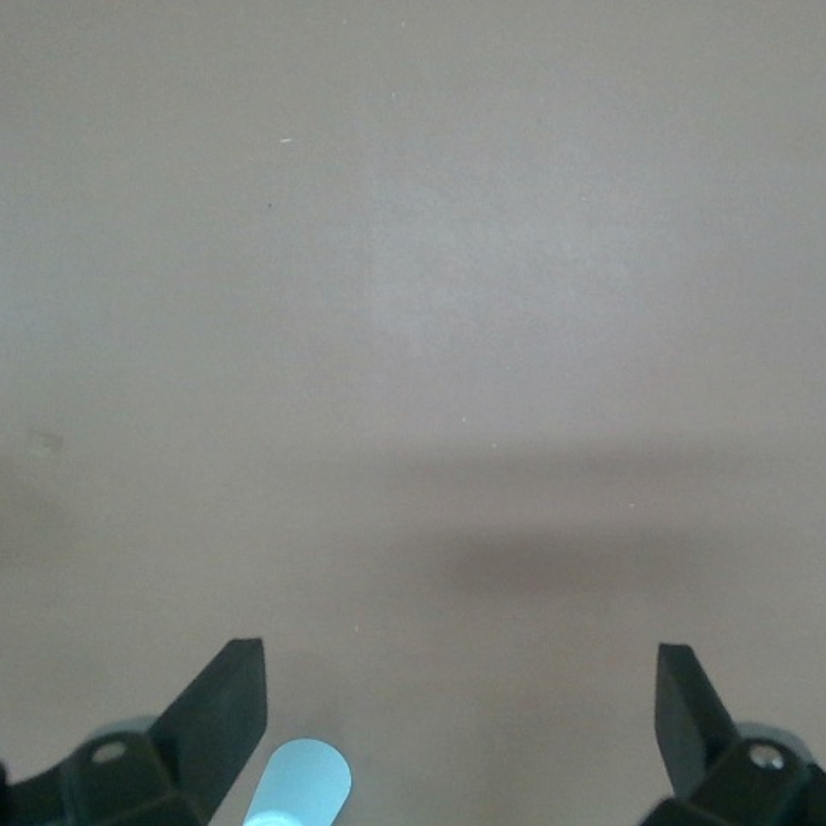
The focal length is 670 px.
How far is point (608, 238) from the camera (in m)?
0.53
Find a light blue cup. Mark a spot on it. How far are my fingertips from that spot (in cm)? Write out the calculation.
Where the fingertips would meet: at (468, 658), depth ≈ 16.4 cm
Light blue cup: at (303, 790), depth ≈ 52.8 cm
Forward = object depth - fingertip depth = 52.8 - 16.4 = 36.4 cm
Right of the fingertips ≈ -15.6 cm
Down from the fingertips ≈ 24.0 cm
Total distance = √(forward² + right² + down²) = √(36.4² + (-15.6)² + 24.0²) = 46.3 cm
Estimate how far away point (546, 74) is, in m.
0.51
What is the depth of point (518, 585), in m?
0.56
